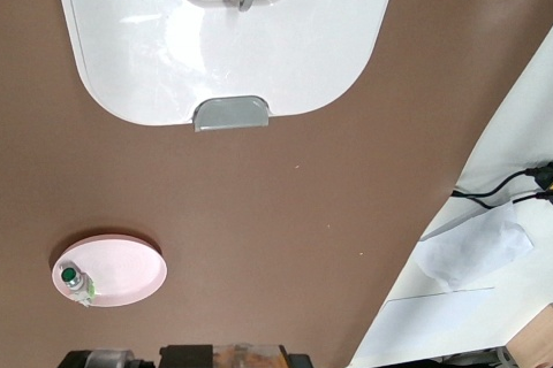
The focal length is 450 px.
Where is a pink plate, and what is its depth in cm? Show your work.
Pixel: (127, 269)
Opposite edges: (52, 270), (166, 270)
Size in the image = 166 - 52 = 114 px
Actual size: about 18.2 cm
Distance = focal length * actual size / size in the image = 450 * 18.2 / 114 = 71.8 cm
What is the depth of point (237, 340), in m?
1.026
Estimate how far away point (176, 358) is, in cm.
14.1
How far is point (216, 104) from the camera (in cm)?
36.6
